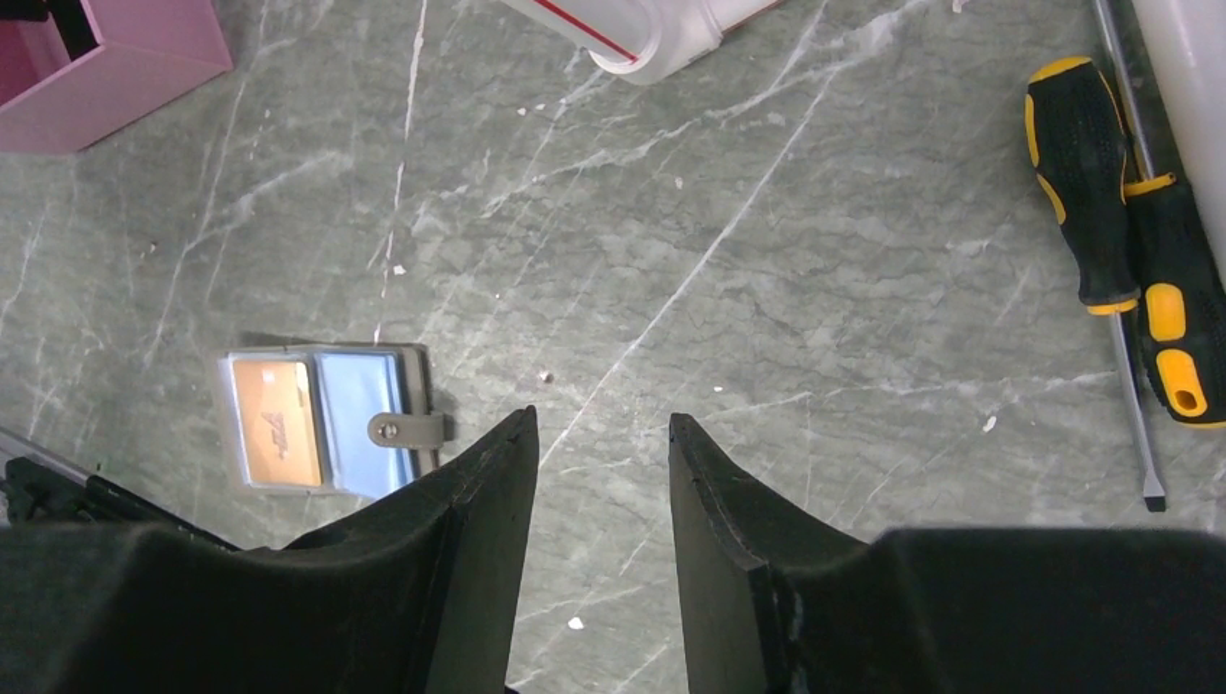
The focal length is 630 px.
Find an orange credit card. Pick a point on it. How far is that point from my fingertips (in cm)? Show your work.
Where the fingertips would meet: at (600, 423), depth ≈ 14.9 cm
Orange credit card: at (269, 382), depth ≈ 40.7 cm
Forward = object depth - fingertip depth = 40.7 - 14.9 = 25.8 cm
Right of the fingertips ≈ -22.6 cm
Down from the fingertips ≈ 0.6 cm
Straight-line distance = √(forward² + right² + down²) = √(25.8² + (-22.6)² + 0.6²) = 34.3 cm
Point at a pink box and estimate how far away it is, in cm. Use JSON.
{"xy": [70, 100], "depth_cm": 36.5}
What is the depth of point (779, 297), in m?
0.31
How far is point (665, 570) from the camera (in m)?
0.36
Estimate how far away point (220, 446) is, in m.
0.46
